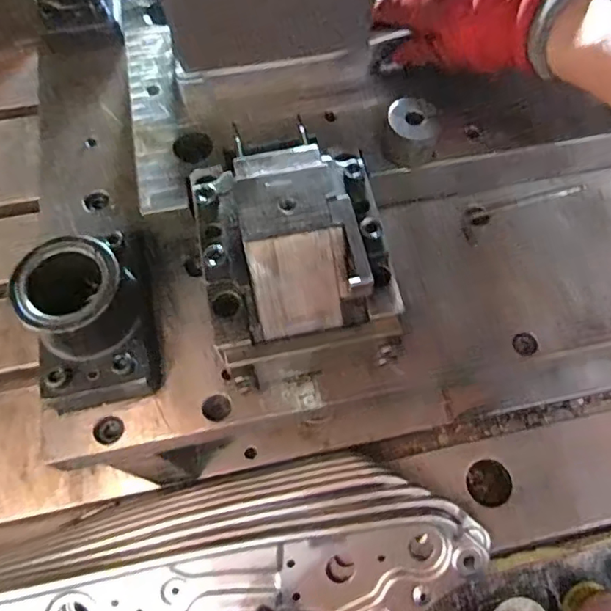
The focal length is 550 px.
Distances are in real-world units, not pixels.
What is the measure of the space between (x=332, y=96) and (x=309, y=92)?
19mm

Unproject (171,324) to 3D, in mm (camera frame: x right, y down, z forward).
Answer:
(-103, 15, 431)

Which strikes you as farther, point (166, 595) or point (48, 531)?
point (48, 531)

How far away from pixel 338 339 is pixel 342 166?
0.12m

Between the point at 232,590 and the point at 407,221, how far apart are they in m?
0.35

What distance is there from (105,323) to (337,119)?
24.2 cm

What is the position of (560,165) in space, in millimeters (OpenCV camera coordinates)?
(219, -120, 458)

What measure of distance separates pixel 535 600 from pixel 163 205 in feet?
1.74

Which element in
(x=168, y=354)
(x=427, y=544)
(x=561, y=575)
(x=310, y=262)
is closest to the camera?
(x=310, y=262)

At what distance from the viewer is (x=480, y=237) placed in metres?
0.46

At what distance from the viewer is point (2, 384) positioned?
0.67 m

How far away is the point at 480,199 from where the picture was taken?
1.533ft

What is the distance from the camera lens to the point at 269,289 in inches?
14.01

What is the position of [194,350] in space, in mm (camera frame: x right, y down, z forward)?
(-83, 35, 423)

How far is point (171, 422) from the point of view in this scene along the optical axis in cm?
40.1

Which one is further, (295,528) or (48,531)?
(48,531)

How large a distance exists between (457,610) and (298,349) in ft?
1.26

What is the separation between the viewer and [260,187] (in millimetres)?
363

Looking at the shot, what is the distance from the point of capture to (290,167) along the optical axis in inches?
14.64

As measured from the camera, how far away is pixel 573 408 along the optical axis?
658 millimetres

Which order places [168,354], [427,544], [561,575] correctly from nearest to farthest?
1. [168,354]
2. [427,544]
3. [561,575]

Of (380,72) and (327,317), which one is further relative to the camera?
(380,72)

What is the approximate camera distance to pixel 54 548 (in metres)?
0.51
